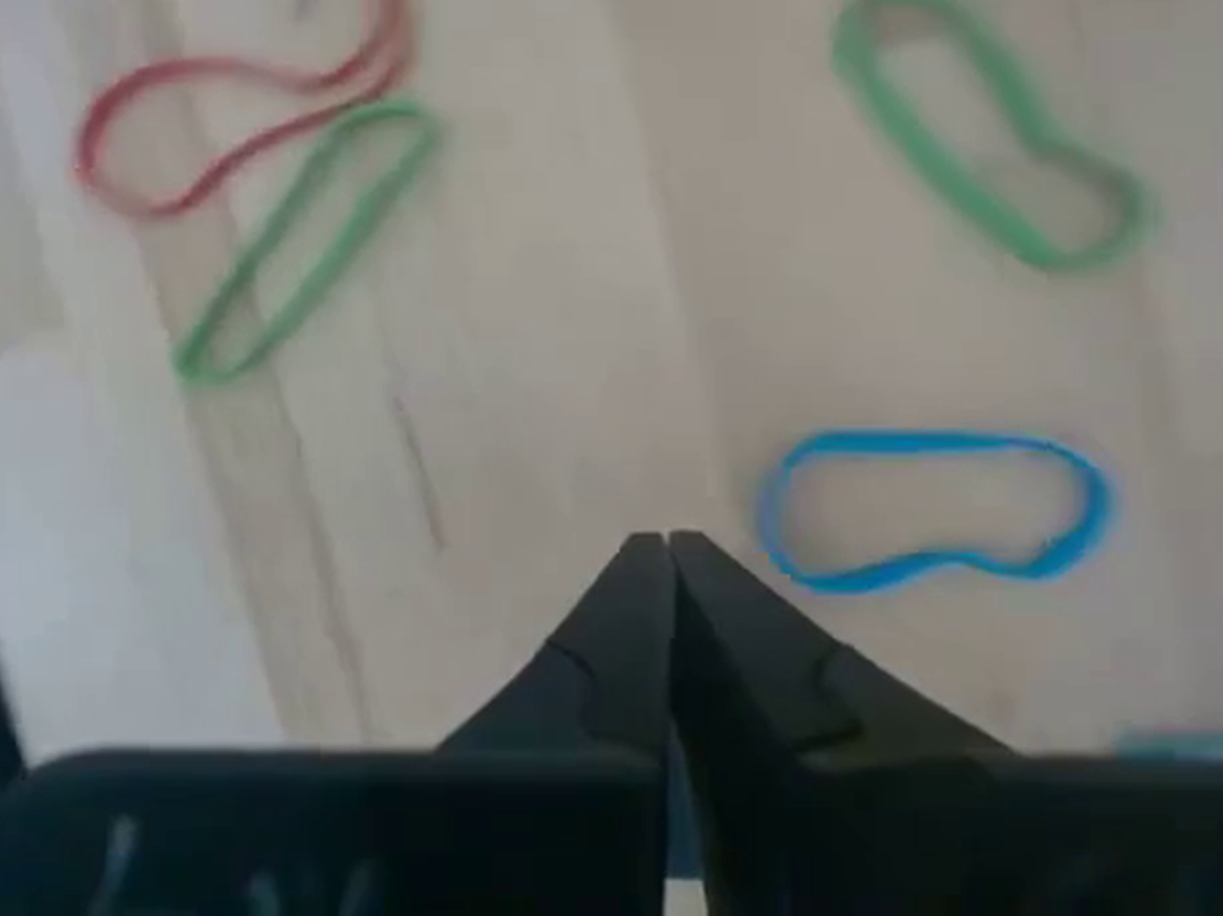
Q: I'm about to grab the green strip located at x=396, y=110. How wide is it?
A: ~2.1 centimeters.
